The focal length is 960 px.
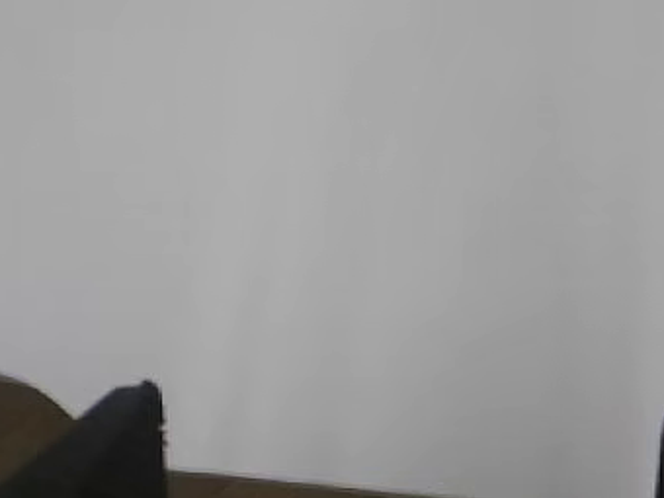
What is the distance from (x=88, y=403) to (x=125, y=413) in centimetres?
22.6

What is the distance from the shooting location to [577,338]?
318mm

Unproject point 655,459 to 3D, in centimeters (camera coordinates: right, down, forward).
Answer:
(10.3, 6.8, 30.3)

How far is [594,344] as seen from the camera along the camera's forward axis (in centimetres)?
31.6

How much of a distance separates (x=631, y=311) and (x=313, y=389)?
0.110 meters

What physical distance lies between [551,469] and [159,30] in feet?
0.702

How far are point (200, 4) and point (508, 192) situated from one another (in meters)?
0.139

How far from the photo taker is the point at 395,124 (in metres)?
0.348

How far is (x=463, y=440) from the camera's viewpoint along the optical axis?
1.018 ft

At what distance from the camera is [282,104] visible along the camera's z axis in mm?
354

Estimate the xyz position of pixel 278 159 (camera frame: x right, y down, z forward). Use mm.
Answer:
(-19, -32, 347)

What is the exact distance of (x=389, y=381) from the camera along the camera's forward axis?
318 mm

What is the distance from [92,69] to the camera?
364mm

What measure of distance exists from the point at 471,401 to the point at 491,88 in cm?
11.6

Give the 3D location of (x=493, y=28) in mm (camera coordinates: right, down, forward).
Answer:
(61, -84, 358)

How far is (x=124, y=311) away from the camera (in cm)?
33.3

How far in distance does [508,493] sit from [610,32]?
0.174 meters

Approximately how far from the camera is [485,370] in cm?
31.7
